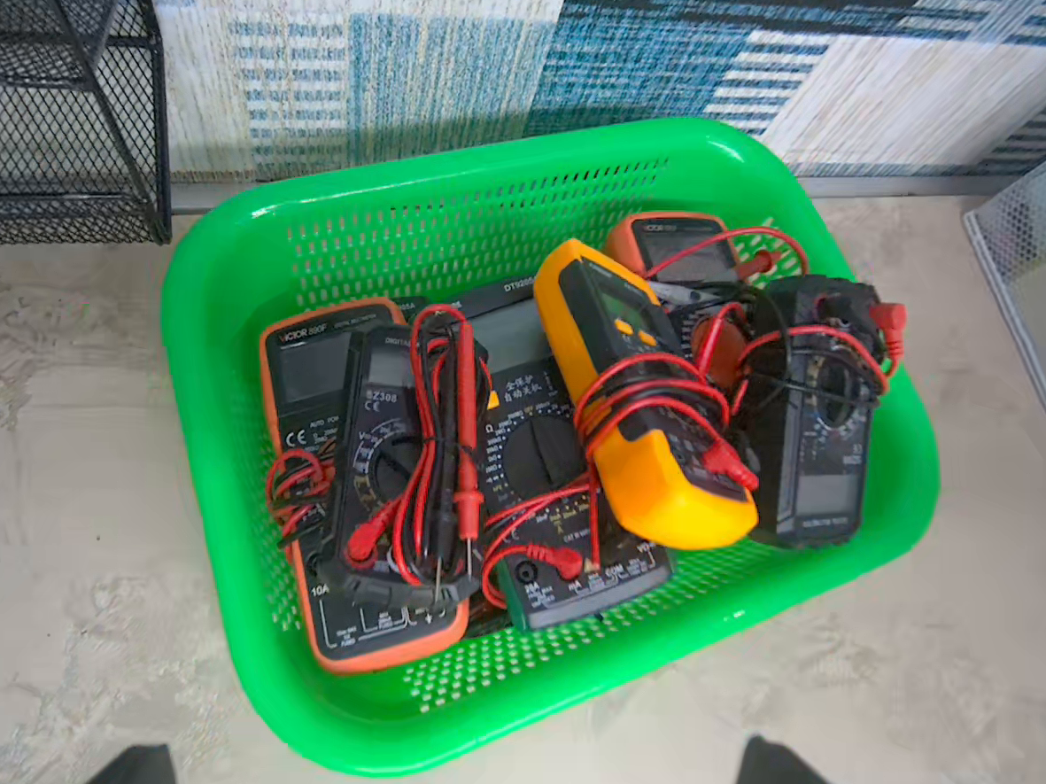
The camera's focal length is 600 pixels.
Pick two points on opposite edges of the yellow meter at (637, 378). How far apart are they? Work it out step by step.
True span ≈ 13.7 cm
Edge pixels: (589, 247), (701, 548)
Span in the image = √((701 − 589)² + (548 − 247)²) = 321 px
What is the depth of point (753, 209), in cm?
37.1
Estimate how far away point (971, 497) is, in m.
0.433
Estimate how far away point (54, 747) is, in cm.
29.1
